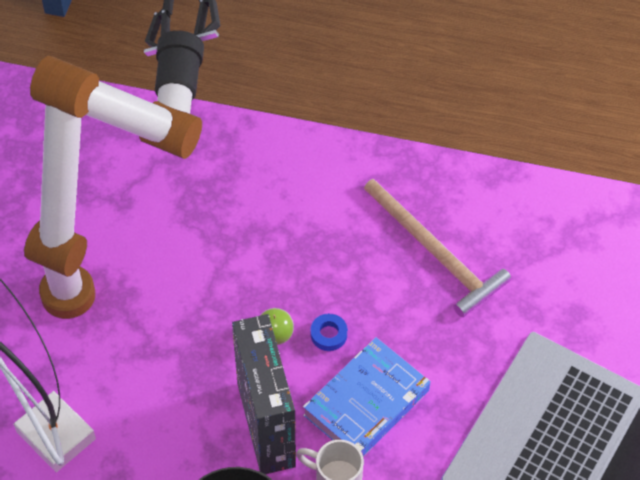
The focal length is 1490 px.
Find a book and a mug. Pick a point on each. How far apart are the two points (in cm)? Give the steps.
Book: pixel (367, 397), depth ≈ 238.3 cm
Mug: pixel (335, 461), depth ≈ 235.5 cm
Offset across the image ≈ 11.1 cm
Depth offset = 238.3 - 235.5 = 2.8 cm
Total distance = √(offset across the image² + depth offset²) = √(11.1² + 2.8²) = 11.4 cm
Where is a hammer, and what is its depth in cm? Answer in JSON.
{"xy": [441, 253], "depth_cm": 254.0}
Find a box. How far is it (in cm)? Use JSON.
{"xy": [265, 394], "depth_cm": 219.1}
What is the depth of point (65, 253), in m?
2.346
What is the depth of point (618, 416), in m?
2.391
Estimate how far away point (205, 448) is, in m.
2.369
